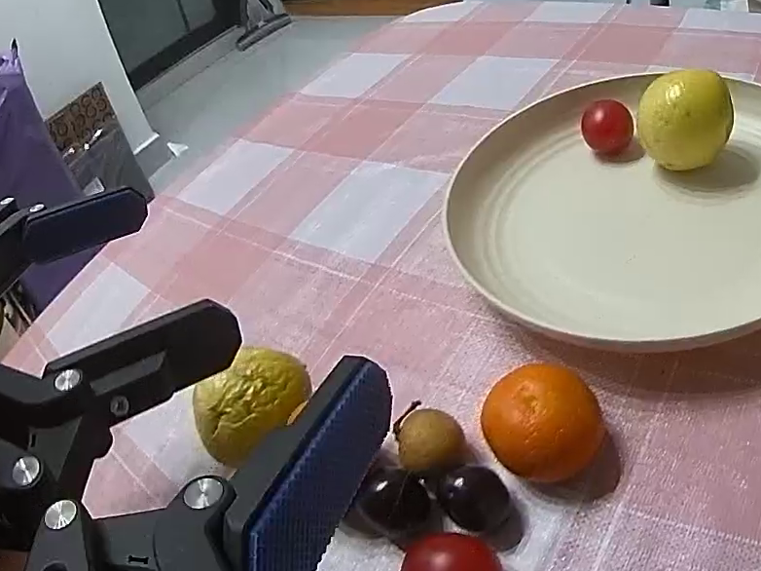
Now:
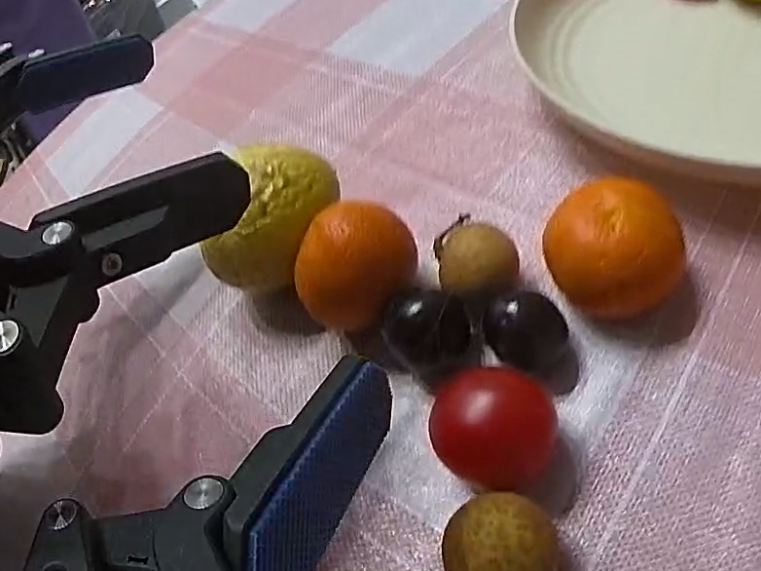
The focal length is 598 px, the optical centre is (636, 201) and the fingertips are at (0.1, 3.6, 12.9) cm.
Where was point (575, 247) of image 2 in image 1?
[505, 429]
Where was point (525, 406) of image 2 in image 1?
[478, 561]
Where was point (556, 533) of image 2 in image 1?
out of view
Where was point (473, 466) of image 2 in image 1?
out of view
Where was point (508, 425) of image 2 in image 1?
out of view
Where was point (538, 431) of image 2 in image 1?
out of view
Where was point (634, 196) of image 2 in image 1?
[550, 383]
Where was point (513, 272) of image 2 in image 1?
[458, 451]
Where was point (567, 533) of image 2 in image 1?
out of view
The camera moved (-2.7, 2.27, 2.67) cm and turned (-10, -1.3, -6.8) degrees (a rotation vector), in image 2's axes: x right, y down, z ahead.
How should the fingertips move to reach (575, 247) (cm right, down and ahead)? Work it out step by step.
In image 1: (505, 429)
Lens distortion: too large to triangulate
Depth by eye ≈ 15.5 cm
Right of the camera = (x - centre x) · depth / focal length = (575 - 636) · 15.5 / 598 = -1.6 cm
Down from the camera = (y - centre y) · depth / focal length = (247 - 201) · 15.5 / 598 = 1.2 cm
From the fingertips = (right, down, depth) - fingertips = (-1.6, 1.2, 15.5) - (0.1, 3.6, 12.9) = (-1.7, -2.4, 2.6) cm
Between the fingers? no
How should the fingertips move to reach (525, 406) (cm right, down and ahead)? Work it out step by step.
In image 1: (478, 561)
Lens distortion: too large to triangulate
Depth by eye ≈ 12.7 cm
Right of the camera ≈ -2.5 cm
Down from the camera ≈ 4.6 cm
From the fingertips = (right, down, depth) - fingertips = (-2.5, 4.6, 12.7) - (0.1, 3.6, 12.9) = (-2.6, 1.0, -0.2) cm
Between the fingers? maybe
